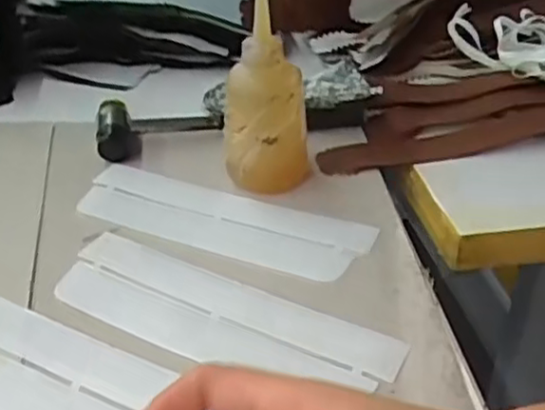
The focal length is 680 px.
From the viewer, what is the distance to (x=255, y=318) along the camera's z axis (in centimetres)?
42.1

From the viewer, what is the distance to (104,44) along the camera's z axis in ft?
2.337

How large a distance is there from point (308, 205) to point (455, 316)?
29.03 inches

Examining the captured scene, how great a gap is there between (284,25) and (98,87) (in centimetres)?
23.0

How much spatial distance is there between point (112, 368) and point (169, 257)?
99 mm

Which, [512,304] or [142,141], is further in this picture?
[512,304]

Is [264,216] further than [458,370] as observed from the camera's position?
Yes

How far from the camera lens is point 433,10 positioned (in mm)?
687

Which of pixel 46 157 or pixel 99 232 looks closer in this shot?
pixel 99 232

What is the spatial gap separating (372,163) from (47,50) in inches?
14.46

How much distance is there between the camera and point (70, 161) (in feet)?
1.865

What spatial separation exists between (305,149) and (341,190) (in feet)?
0.143

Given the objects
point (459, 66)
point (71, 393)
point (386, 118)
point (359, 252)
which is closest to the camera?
point (71, 393)

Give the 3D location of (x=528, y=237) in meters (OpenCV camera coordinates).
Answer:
(0.189, 0.024, 0.500)

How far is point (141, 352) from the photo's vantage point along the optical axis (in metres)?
0.401

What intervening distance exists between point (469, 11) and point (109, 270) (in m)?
0.452

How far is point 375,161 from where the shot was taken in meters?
0.571

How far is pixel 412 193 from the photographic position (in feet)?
1.886

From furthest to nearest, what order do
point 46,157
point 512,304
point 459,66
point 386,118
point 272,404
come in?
point 512,304 → point 459,66 → point 386,118 → point 46,157 → point 272,404

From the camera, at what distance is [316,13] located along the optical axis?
0.738 metres

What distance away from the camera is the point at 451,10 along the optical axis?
698 millimetres

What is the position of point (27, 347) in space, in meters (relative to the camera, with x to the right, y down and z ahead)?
(-0.143, 0.083, 0.399)

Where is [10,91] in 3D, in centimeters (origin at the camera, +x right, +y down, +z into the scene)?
(-26.1, -11.3, 68.2)
